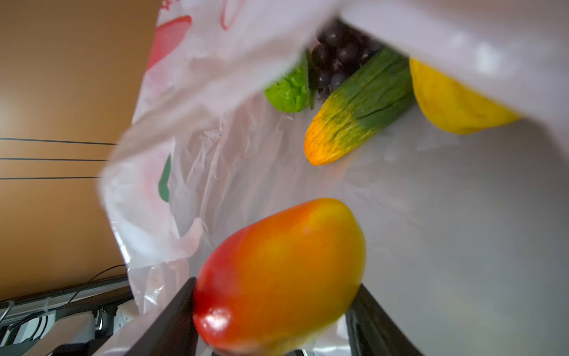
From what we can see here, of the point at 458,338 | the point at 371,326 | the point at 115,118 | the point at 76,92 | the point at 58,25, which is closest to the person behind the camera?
the point at 371,326

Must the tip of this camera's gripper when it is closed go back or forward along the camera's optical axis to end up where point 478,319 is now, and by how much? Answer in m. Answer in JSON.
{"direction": "forward", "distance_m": 0.034}

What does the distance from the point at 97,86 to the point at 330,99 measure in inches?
16.13

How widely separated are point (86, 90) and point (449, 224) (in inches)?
20.75

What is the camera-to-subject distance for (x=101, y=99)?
1.187ft

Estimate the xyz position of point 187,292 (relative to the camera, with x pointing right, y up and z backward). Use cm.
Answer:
(-3.7, -4.5, -8.1)

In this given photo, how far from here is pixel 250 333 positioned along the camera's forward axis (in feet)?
0.225

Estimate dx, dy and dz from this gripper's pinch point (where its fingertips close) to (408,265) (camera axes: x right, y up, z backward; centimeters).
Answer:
(10.8, -2.0, -7.1)

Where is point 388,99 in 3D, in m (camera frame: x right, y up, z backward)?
(0.087, 0.055, -0.159)

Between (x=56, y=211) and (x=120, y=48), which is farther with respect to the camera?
(x=56, y=211)

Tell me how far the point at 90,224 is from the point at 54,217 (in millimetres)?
61

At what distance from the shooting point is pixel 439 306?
0.148 meters

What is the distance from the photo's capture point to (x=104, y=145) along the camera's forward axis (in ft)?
1.311

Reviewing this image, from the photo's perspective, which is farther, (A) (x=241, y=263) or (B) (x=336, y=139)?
(B) (x=336, y=139)

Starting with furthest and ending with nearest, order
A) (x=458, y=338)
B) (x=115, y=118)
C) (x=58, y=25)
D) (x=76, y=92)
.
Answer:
(x=115, y=118)
(x=76, y=92)
(x=58, y=25)
(x=458, y=338)

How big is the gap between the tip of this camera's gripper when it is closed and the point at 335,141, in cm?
12.8

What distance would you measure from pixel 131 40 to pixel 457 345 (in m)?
0.536

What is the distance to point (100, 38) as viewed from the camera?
1.061 ft

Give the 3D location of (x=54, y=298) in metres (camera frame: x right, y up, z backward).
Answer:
(-0.556, -0.288, -0.494)

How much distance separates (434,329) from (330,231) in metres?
0.151

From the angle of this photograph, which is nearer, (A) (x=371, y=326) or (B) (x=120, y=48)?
(A) (x=371, y=326)

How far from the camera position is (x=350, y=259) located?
0.077 meters

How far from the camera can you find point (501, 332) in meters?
0.121

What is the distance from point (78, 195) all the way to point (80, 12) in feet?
1.051

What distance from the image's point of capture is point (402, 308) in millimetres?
170

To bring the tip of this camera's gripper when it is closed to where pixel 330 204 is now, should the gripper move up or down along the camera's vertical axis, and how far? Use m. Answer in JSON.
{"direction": "up", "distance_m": 0.039}

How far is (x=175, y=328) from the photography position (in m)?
0.067
